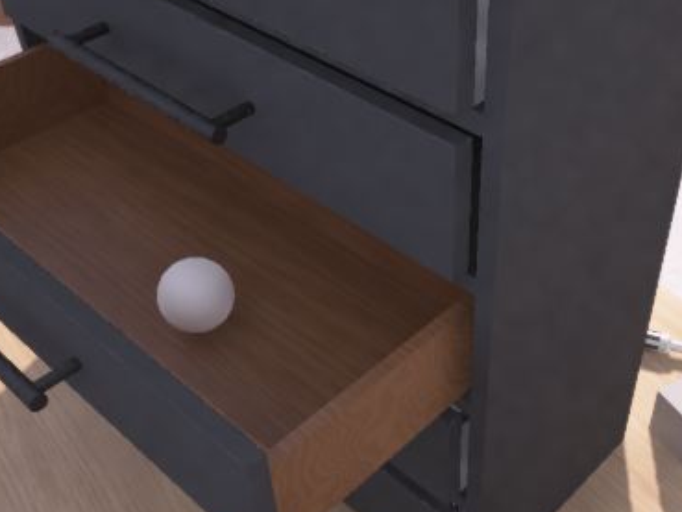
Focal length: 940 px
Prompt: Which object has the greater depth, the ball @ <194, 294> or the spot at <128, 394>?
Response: ball @ <194, 294>

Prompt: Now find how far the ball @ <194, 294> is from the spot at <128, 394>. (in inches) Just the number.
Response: 3.6

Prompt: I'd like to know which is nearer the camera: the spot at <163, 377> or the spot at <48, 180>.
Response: spot at <163, 377>

